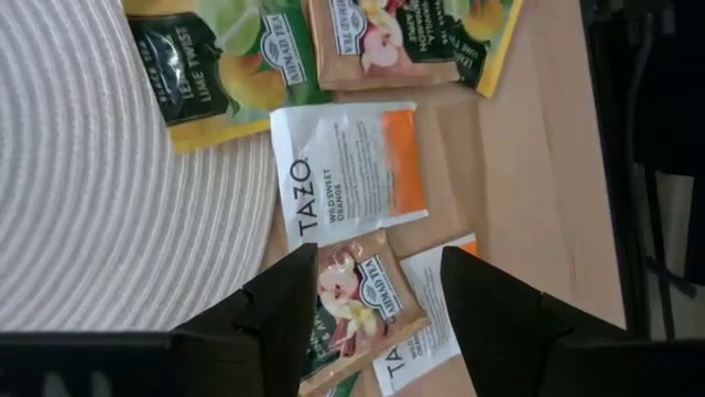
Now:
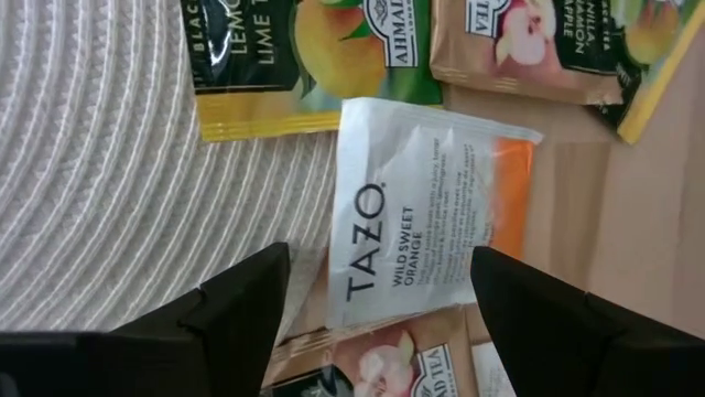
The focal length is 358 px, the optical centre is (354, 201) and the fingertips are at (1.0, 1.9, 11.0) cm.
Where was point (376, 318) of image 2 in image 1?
[324, 245]
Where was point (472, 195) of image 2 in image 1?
[370, 153]
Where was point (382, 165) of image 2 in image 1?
[303, 147]
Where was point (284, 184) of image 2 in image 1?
[236, 172]
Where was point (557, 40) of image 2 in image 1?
[406, 45]
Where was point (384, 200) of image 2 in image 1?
[309, 168]
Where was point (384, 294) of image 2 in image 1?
[326, 228]
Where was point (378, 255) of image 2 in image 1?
[315, 203]
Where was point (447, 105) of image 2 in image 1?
[337, 100]
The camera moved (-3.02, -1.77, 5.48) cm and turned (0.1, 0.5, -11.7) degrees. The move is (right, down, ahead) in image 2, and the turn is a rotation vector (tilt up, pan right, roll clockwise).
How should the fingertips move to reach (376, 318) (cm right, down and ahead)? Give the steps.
In image 1: (324, 245)
Lens distortion: small
Corrected for the turn = (324, 245) rotated by (-0.1, -0.5, 11.7) degrees = (312, 238)
Disparity in y = 238 - 318 = -80 px
Pixels from centre = 238 - 201 = 37 px
Depth = (focal length · move down - pixels from centre · move ahead) / disparity = (358 · (-1.77) - 37 · 5.48) / (-80) = (-633.66 - 202.76) / (-80) = -836.42 / (-80) = 10.5 cm
Right of the camera = (x - centre x) · depth / focal length = (376 - 354) · 10.5 / 358 = 0.6 cm
Down from the camera = (y - centre y) · depth / focal length = (318 - 201) · 10.5 / 358 = 3.4 cm
Offset = (right, down, depth) - fingertips = (0.6, 3.4, 10.5) - (1.0, 1.9, 11.0) = (-0.4, 1.5, -0.5) cm
Would the fingertips close on that exact spot? maybe
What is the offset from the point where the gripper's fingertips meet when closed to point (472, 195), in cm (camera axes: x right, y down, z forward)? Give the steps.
In image 1: (370, 153)
Lens distortion: small
Corrected for the turn = (370, 153) rotated by (-0.1, -0.5, 11.7) degrees = (376, 158)
Disparity in x = 376 - 472 = -96 px
Pixels from centre = 376 - 354 = 22 px
Depth = (focal length · move right - pixels from centre · move ahead) / disparity = (358 · (-3.02) - 22 · 5.48) / (-96) = (-1081.16 - 120.56) / (-96) = -1201.72 / (-96) = 12.5 cm
Right of the camera = (x - centre x) · depth / focal length = (472 - 354) · 12.5 / 358 = 4.1 cm
Down from the camera = (y - centre y) · depth / focal length = (195 - 201) · 12.5 / 358 = -0.2 cm
Offset = (right, down, depth) - fingertips = (4.1, -0.2, 12.5) - (1.0, 1.9, 11.0) = (3.1, -2.1, 1.5) cm
Would the fingertips close on that exact spot? no
